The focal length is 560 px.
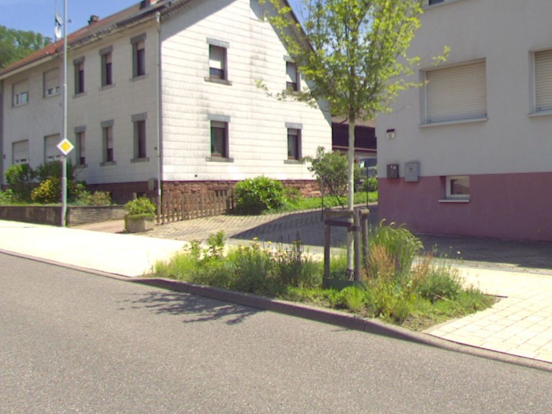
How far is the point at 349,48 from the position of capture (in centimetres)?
679

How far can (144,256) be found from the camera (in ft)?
37.8

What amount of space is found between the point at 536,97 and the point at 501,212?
245cm

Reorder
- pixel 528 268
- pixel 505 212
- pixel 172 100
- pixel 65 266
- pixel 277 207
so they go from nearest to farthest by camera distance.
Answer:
pixel 528 268
pixel 65 266
pixel 505 212
pixel 277 207
pixel 172 100

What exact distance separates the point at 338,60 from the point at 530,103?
6478 millimetres

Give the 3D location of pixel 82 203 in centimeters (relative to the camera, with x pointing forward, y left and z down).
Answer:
(2046, 668, -16)

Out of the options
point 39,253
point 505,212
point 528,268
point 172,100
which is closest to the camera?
point 528,268

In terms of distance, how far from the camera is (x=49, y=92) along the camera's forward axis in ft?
94.2

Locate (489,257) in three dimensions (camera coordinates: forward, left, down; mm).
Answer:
(9866, -3826, 879)

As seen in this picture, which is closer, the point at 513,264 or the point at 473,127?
the point at 513,264

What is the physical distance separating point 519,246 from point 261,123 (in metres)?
15.1

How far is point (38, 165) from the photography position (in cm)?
2905

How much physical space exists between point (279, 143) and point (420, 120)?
12.3 m

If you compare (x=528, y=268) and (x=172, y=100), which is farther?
(x=172, y=100)

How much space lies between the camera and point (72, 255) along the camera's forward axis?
39.5 ft

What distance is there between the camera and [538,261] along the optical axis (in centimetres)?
907

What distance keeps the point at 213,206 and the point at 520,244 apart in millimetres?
10687

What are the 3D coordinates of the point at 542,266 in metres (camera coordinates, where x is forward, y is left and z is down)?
(8.63, -4.21, 0.92)

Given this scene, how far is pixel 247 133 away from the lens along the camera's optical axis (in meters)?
23.6

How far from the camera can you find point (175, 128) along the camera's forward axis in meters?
21.3

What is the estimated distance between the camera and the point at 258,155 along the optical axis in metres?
24.0

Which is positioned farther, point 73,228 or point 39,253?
point 73,228

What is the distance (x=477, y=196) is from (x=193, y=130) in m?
12.7
